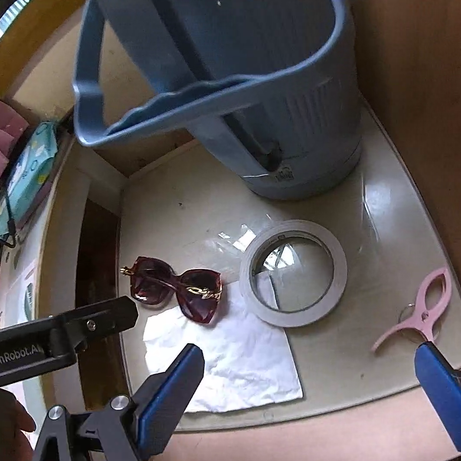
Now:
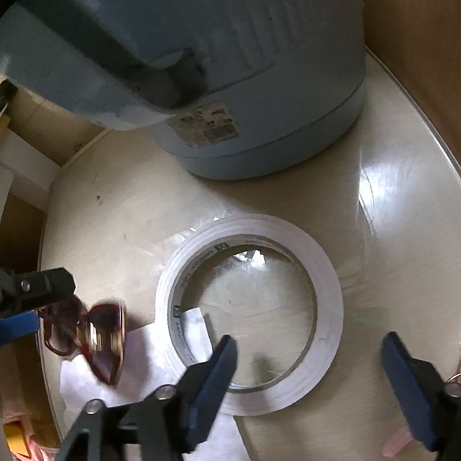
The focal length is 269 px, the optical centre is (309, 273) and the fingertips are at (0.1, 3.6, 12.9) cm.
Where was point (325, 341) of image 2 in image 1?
[337, 287]
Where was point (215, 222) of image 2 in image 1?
[277, 223]
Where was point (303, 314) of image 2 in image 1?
[326, 273]
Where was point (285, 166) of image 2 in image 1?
[316, 193]
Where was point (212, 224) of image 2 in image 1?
[275, 224]
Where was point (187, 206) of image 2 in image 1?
[257, 213]
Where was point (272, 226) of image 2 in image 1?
[310, 226]
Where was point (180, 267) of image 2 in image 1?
[256, 249]
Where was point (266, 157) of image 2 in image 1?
[307, 189]
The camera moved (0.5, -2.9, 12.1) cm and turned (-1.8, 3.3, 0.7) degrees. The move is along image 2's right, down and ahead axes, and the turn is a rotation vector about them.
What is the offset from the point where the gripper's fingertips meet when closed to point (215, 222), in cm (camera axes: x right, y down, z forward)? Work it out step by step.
Match in image 1: (277, 223)
Lens distortion: too large to triangulate
Depth by eye: about 14.0 cm
Right of the camera: about -5.1 cm
Down from the camera: about -2.8 cm
From the fingertips = (right, down, depth) - fingertips = (-5.1, -2.8, 14.0) - (0.1, 3.6, 12.9) = (-5.2, -6.4, 1.1) cm
Would closing now pinch that exact spot? no
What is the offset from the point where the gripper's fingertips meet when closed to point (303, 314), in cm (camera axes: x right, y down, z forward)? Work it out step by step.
Match in image 1: (326, 273)
Lens distortion: small
With the camera's turn undone = (326, 273) rotated by (1.8, -3.3, -0.7) degrees = (310, 264)
Parallax in y = 264 - 314 = -50 px
Pixels from centre = 264 - 273 = -9 px
Depth = (focal length * move down - pixels from centre * move ahead) / parallax = (269 * (-2.9) - (-9) * 12.1) / (-50) = (-780.1 - (-108.9)) / (-50) = -671.2 / (-50) = 13.4 cm
Right of the camera = (x - centre x) * depth / focal length = (303 - 309) * 13.4 / 269 = -0.3 cm
Down from the camera = (y - centre y) * depth / focal length = (314 - 273) * 13.4 / 269 = 2.0 cm
From the fingertips = (right, down, depth) - fingertips = (-0.3, 2.0, 13.4) - (0.1, 3.6, 12.9) = (-0.4, -1.6, 0.5) cm
Would closing now pinch that exact spot? maybe
